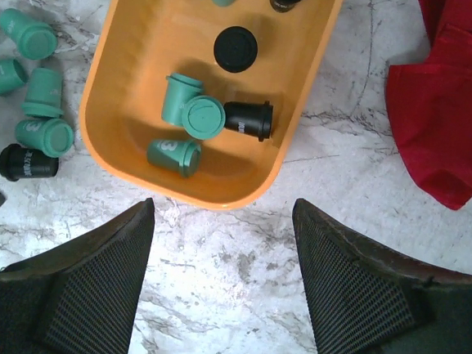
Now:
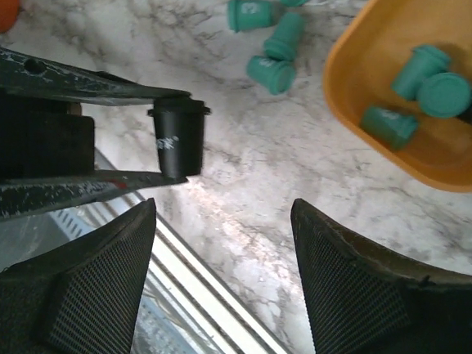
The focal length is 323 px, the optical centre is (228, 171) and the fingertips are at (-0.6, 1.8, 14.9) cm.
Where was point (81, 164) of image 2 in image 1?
out of view
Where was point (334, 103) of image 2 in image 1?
[102, 157]
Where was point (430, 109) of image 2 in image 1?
[196, 133]
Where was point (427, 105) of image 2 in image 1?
[192, 129]
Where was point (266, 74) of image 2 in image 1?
[36, 139]
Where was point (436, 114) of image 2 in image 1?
[202, 136]
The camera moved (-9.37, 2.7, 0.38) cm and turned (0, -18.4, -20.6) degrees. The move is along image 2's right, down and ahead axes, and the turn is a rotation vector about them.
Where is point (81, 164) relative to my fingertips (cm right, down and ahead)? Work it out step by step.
Match in image 1: out of view, so can't triangulate
Depth ≈ 21.9 cm
Right of the camera ≈ -10.1 cm
Down from the camera ≈ -0.4 cm
Offset = (right, down, depth) − fingertips = (-10.1, -0.4, 21.9) − (-0.6, 1.8, 14.9) = (-9.5, -2.2, 7.0) cm
Between the fingers? no
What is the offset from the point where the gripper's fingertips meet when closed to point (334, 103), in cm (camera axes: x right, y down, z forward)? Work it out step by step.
Match in image 1: (102, 157)
Lens distortion: small
Without the rotation = (102, 157) rotated by (0, 18.4, 20.6) degrees = (221, 135)
Parallax in x = 221 − 334 = -113 px
Pixels from centre = 221 − 228 = -7 px
Depth = (focal length × move right − pixels from centre × move ahead) ÷ parallax = (323 × (-9.37) − (-7) × 0.38) ÷ (-113) = (-3026.51 − (-2.66)) ÷ (-113) = -3023.85 ÷ (-113) = 26.8 cm
Right of the camera = (x − centre x) × depth ÷ focal length = (334 − 228) × 26.8 ÷ 323 = 8.8 cm
Down from the camera = (y − centre y) × depth ÷ focal length = (103 − 171) × 26.8 ÷ 323 = -5.6 cm
Offset = (right, down, depth) − fingertips = (8.8, -5.6, 26.8) − (-0.6, 1.8, 14.9) = (9.4, -7.4, 11.9) cm
Between the fingers? no
